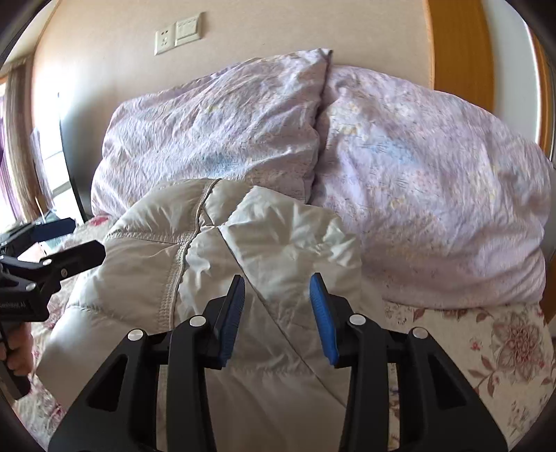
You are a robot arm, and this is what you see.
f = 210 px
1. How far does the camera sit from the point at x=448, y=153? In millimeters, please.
Around 210 millimeters
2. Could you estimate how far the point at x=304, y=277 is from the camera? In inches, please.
Around 5.1 inches
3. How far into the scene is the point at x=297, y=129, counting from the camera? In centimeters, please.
Around 28.3 centimeters
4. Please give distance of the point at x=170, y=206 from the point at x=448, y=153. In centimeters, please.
Around 34.9 centimeters
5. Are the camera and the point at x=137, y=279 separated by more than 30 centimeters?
Nope
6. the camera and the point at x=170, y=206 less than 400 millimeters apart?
Yep
